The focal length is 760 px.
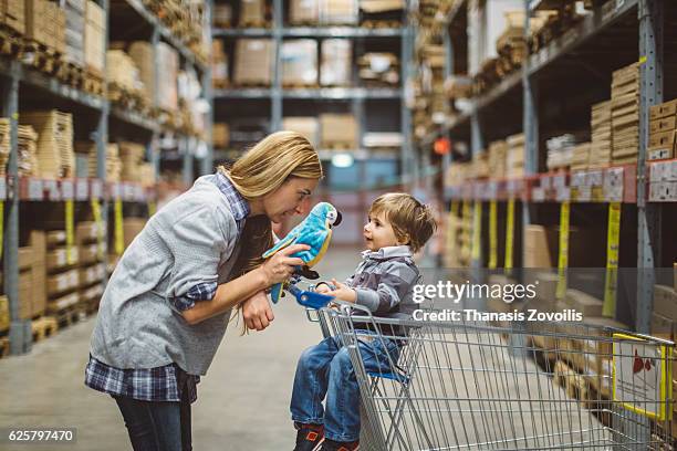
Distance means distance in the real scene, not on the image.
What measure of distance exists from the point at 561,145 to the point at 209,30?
31.7ft

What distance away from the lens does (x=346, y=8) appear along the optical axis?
46.3 ft

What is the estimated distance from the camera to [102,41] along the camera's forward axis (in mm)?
6770

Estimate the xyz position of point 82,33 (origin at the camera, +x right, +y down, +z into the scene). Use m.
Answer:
(-2.10, -1.57, 6.20)

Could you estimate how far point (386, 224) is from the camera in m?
2.61

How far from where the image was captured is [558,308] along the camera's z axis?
3455 millimetres

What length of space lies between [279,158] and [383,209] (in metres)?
0.69

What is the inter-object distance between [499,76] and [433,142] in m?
5.31

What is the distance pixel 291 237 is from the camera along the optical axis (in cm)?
203

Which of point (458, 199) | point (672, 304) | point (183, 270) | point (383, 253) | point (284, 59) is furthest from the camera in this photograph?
point (284, 59)

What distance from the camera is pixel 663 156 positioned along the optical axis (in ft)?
10.5

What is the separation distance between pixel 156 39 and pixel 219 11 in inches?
230

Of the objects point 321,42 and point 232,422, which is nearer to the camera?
point 232,422

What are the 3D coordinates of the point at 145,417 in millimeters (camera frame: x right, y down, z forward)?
(-517, 514, 2027)

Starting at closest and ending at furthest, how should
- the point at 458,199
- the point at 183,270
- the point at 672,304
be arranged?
the point at 183,270, the point at 672,304, the point at 458,199

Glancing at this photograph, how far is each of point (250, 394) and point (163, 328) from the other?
216 centimetres

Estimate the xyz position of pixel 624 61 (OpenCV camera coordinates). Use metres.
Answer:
(2.05, -1.18, 5.42)

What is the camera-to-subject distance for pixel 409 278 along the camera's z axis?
2.50 m

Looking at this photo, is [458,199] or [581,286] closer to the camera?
[581,286]

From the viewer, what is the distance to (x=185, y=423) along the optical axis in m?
2.29

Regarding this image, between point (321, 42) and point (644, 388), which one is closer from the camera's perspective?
point (644, 388)

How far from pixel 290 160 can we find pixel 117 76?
5730 mm

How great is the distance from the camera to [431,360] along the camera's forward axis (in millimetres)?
3834
